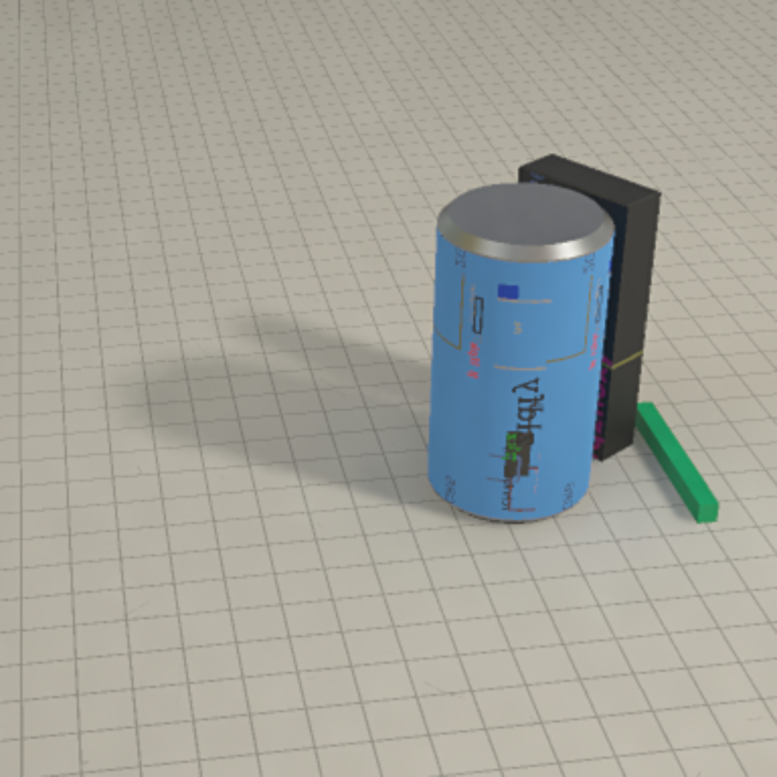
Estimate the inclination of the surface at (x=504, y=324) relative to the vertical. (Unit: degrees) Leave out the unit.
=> 0
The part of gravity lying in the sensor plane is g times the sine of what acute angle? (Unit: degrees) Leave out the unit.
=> 60
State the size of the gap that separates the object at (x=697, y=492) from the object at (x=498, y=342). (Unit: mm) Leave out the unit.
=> 34
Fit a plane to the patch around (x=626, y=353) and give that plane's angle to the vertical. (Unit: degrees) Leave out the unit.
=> 0
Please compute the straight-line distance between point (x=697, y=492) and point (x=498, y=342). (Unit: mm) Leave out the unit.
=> 113
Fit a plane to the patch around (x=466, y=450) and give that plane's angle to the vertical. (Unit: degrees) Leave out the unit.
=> 0
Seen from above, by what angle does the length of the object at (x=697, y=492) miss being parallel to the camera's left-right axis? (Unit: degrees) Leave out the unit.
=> 79
